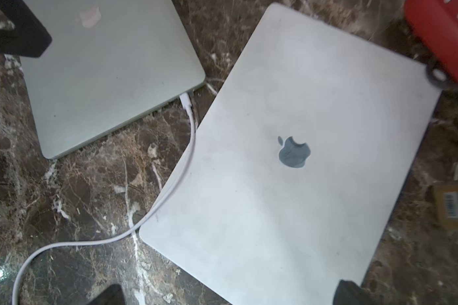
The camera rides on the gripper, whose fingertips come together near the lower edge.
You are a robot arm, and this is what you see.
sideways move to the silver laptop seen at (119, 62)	142 mm left
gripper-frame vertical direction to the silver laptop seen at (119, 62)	up
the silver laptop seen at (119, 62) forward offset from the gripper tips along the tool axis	237 mm
